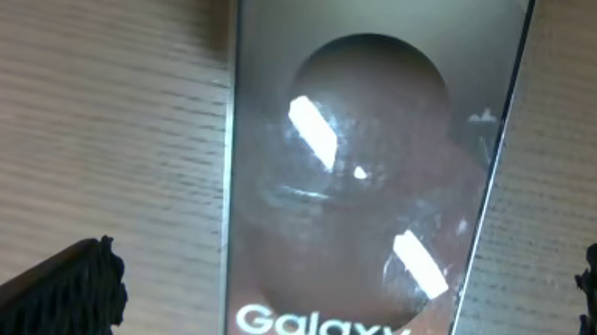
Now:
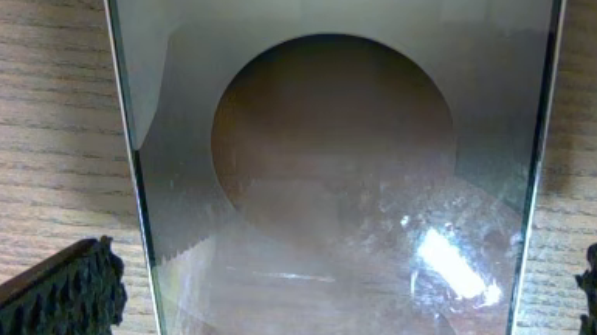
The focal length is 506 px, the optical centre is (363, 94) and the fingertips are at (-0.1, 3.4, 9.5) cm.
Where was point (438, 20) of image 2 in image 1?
[448, 35]
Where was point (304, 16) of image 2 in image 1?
[364, 21]
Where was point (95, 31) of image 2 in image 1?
[220, 15]
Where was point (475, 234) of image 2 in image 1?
[455, 182]
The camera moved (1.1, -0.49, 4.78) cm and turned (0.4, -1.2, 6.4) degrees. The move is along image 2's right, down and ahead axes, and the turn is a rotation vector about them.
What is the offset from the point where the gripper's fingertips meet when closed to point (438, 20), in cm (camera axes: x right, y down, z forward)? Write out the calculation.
Same point in image 1: (448, 35)
Lens distortion: small
Corrected for the turn = (448, 35) rotated by (-0.4, 1.2, -6.4) degrees = (452, 29)
Disparity in x = 452 - 438 = 14 px
Pixels from centre = 452 - 363 = 89 px
Depth = (focal length · move right - pixels from centre · move ahead) / disparity = (506 · 1.1 - 89 · 4.78) / 14 = (556.6 - 425.42) / 14 = 131.18 / 14 = 9.4 cm
Right of the camera = (x - centre x) · depth / focal length = (438 - 363) · 9.4 / 506 = 1.4 cm
Down from the camera = (y - centre y) · depth / focal length = (20 - 94) · 9.4 / 506 = -1.4 cm
From the fingertips = (right, down, depth) - fingertips = (1.4, -1.4, 9.4) - (-0.1, 3.4, 9.5) = (1.5, -4.8, -0.1) cm
Is that point where the fingertips would close? no
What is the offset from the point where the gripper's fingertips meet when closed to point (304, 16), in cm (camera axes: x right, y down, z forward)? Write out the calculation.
Same point in image 1: (364, 21)
Lens distortion: small
Corrected for the turn = (364, 21) rotated by (-0.4, 1.2, -6.4) degrees = (367, 24)
Disparity in x = 367 - 304 = 63 px
Pixels from centre = 367 - 363 = 4 px
Depth = (focal length · move right - pixels from centre · move ahead) / disparity = (506 · 1.1 - 4 · 4.78) / 63 = (556.6 - 19.12) / 63 = 537.48 / 63 = 8.5 cm
Right of the camera = (x - centre x) · depth / focal length = (304 - 363) · 8.5 / 506 = -1.0 cm
Down from the camera = (y - centre y) · depth / focal length = (16 - 94) · 8.5 / 506 = -1.3 cm
From the fingertips = (right, down, depth) - fingertips = (-1.0, -1.3, 8.5) - (-0.1, 3.4, 9.5) = (-0.9, -4.7, -1.0) cm
Is that point where the fingertips would close? no
